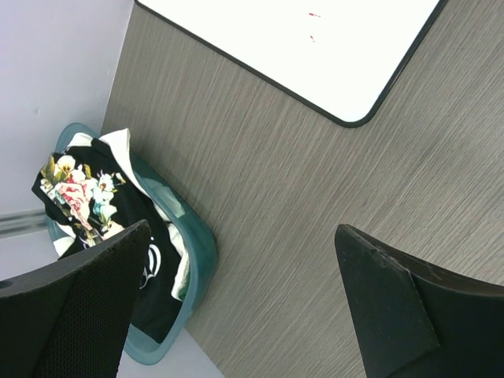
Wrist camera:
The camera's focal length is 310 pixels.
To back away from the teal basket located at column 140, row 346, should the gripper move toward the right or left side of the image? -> Right.
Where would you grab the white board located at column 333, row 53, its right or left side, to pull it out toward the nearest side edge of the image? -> Right.
